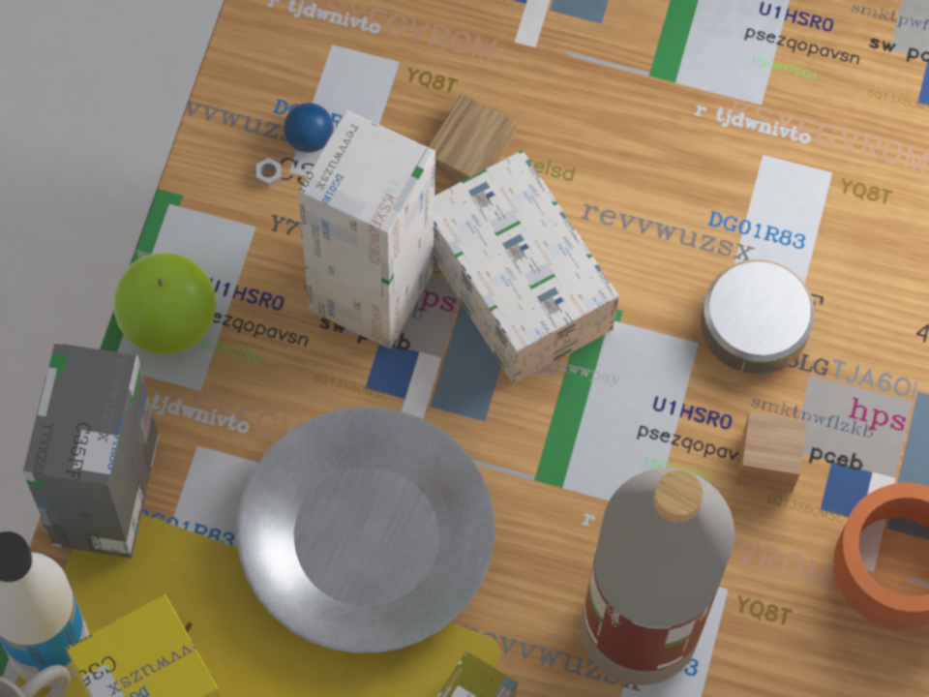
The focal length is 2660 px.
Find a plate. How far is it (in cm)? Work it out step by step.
Pixel: (366, 530)
Endpoints: (237, 530), (494, 530)
Span in the image = 494 - 237 = 257 px
Real span: about 19.0 cm
Depth = focal length * real span / span in the image = 2660 * 19.0 / 257 = 196.7 cm
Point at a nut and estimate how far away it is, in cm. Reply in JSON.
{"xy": [270, 180], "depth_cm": 209.3}
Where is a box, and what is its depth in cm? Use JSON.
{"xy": [368, 227], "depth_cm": 186.0}
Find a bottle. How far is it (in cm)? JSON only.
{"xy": [36, 610], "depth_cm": 180.3}
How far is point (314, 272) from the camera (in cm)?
198.5
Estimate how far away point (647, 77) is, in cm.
214.5
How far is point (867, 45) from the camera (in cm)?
216.0
